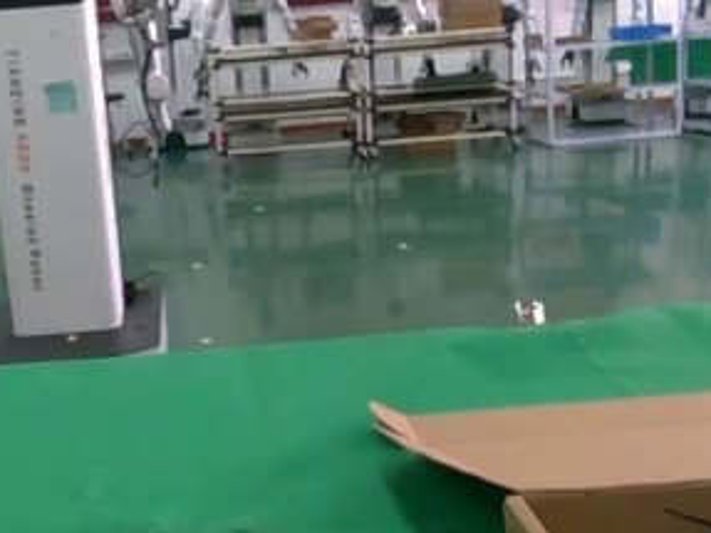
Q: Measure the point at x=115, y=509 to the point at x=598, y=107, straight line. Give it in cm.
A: Just about 593.6cm.
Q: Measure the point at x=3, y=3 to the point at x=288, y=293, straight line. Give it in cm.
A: Just about 149.5cm.
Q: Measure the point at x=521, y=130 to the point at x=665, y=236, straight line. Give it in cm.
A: Just about 219.8cm.
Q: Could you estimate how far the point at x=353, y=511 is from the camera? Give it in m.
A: About 0.617m.
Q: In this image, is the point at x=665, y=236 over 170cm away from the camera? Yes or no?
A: yes
